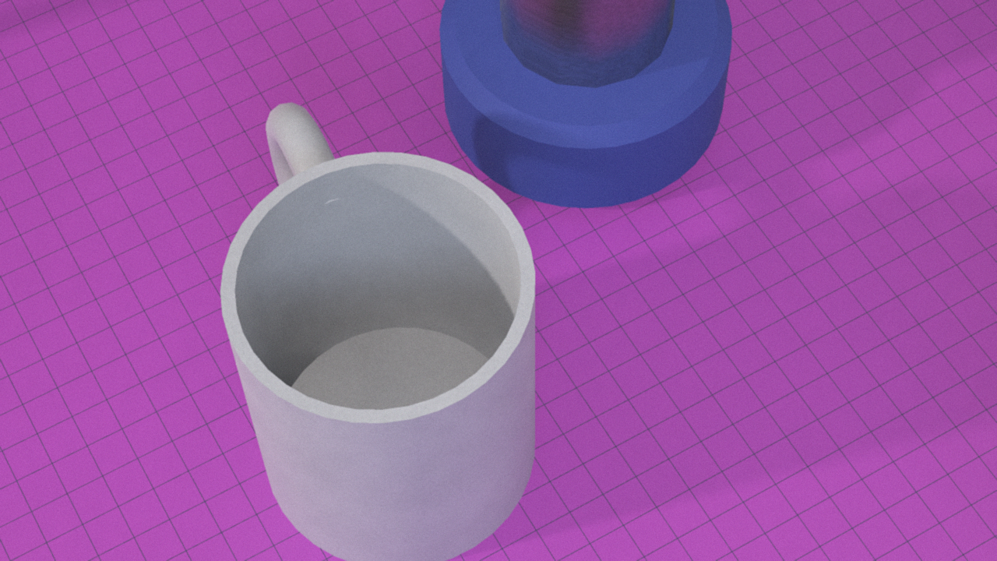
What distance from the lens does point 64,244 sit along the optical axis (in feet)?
1.636

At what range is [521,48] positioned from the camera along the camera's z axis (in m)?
0.477

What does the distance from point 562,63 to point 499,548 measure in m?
0.119

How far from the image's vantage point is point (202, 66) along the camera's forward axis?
20.76 inches

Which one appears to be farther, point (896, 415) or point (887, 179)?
point (887, 179)

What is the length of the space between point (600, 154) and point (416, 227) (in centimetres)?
6.1

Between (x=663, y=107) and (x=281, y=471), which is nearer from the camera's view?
(x=281, y=471)

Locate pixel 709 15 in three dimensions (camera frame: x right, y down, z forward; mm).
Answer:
(54, -67, 489)

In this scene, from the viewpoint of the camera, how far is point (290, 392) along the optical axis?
0.389m

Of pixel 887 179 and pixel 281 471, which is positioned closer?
pixel 281 471

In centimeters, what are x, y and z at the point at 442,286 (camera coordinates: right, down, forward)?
(-1.3, 0.1, 45.8)

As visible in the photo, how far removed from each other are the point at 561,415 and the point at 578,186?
60 millimetres

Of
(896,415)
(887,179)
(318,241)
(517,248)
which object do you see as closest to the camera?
(517,248)

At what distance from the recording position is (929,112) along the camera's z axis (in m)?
0.516

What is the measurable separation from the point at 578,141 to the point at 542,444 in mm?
75

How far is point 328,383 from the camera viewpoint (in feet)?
1.549

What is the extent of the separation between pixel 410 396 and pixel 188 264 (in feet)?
0.233

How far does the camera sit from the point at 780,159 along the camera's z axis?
1.669 feet

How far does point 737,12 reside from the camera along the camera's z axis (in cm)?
53.4

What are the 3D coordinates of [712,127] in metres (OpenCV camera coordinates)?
(0.056, -0.040, 0.500)

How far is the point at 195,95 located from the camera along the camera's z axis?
52.2cm

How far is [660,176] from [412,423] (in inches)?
5.24

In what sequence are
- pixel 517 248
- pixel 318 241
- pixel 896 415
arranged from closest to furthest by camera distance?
pixel 517 248
pixel 318 241
pixel 896 415
